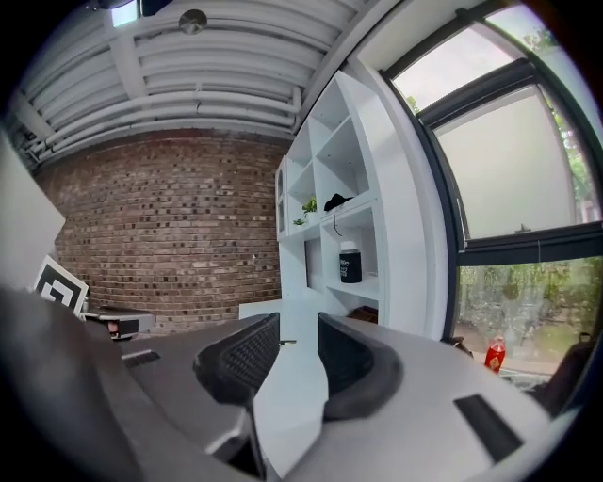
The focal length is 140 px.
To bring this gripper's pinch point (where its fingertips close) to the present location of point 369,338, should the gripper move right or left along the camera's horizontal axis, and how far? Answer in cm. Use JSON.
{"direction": "right", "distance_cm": 4.4}

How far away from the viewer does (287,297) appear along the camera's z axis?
1162mm

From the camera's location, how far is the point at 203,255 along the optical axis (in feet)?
3.429

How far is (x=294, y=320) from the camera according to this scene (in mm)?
751

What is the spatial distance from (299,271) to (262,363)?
1.156 meters

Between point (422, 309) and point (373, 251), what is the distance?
1.028 feet

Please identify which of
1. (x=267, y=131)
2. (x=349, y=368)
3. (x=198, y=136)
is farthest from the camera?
(x=267, y=131)

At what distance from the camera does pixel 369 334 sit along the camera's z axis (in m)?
0.069

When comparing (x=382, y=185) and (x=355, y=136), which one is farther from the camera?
(x=355, y=136)

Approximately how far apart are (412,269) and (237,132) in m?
1.846

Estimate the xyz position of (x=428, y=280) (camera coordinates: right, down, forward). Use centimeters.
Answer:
(48.1, 13.7, 42.4)

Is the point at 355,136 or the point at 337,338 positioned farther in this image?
the point at 355,136

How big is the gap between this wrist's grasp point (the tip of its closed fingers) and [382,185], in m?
0.370

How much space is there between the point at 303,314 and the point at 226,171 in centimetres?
137.3

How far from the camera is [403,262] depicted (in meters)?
0.328

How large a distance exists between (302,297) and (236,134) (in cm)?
178.7

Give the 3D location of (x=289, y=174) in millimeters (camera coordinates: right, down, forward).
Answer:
(-81, -506, 976)

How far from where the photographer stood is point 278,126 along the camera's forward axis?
1.233 meters

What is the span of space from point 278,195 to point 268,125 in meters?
0.819

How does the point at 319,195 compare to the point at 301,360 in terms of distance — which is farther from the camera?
the point at 319,195

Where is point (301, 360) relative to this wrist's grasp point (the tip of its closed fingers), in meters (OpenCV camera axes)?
(0.008, 0.351, 0.307)

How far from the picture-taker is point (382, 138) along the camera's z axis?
37.2 cm

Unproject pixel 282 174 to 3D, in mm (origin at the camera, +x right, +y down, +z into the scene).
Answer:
(-147, -545, 1048)

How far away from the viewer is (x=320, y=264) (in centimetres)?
109.7

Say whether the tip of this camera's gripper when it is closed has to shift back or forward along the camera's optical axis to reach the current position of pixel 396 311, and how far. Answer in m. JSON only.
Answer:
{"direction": "forward", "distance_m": 0.195}

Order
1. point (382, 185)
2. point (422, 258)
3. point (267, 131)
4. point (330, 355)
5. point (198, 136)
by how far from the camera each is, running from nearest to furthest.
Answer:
1. point (330, 355)
2. point (382, 185)
3. point (422, 258)
4. point (198, 136)
5. point (267, 131)

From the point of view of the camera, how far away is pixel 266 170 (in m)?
1.326
